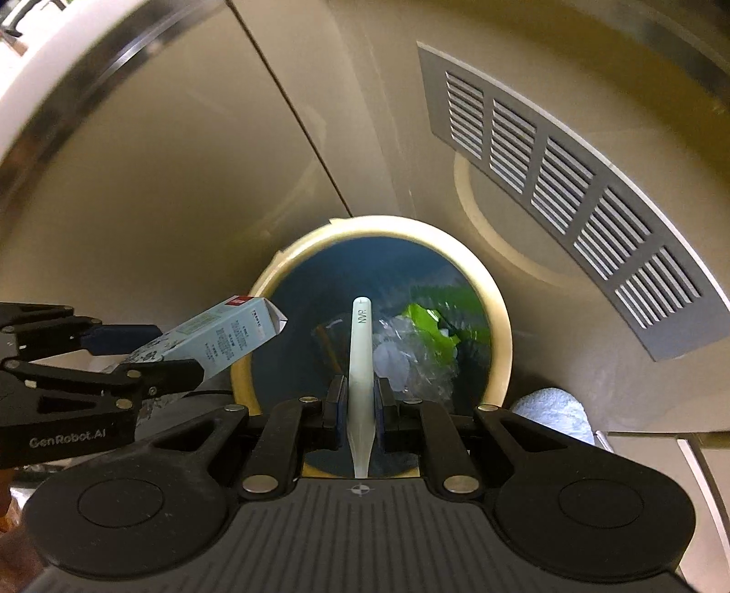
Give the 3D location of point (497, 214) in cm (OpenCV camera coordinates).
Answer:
(10.7, -7.4, 25.3)

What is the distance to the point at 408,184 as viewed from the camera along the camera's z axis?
0.38 metres

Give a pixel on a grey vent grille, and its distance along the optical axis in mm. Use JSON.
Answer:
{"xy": [566, 183], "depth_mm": 155}

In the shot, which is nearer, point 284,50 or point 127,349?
point 127,349

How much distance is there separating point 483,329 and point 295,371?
0.26 meters

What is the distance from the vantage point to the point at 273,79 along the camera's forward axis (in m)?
0.23

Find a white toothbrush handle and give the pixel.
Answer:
(361, 347)

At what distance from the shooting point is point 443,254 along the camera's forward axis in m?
0.33

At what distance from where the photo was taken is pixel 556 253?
212 millimetres

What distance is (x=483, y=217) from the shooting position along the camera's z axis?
279 millimetres

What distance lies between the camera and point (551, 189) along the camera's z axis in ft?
0.56

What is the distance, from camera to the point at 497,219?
26.0 centimetres

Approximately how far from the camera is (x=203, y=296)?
1.269 feet

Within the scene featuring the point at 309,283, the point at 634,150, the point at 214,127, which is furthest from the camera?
the point at 309,283

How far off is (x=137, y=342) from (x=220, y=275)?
21.1cm

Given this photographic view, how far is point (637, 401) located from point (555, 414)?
0.08 m

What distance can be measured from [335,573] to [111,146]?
29.0 centimetres

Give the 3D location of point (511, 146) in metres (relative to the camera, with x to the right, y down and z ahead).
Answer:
(0.089, -0.097, 0.177)

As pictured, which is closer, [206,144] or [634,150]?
[634,150]

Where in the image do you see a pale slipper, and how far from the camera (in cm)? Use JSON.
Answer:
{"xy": [552, 411], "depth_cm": 27.6}
